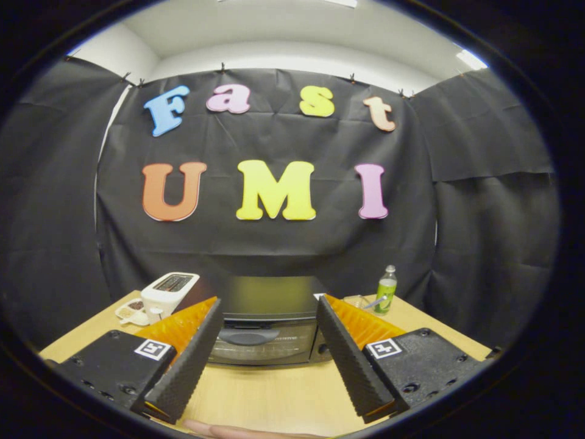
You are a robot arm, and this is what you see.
Q: What margin of depth does the point at x=371, y=154 have over the curved handle at pixel x=248, y=336?
A: Estimated 593 millimeters.
Q: What margin of depth does the point at x=380, y=241 have over the small white tray at pixel x=130, y=311?
A: Estimated 438 millimeters.
Q: What margin of depth does the point at x=345, y=88 have over the white pop-up toaster at pixel x=170, y=291?
A: Estimated 481 millimeters.
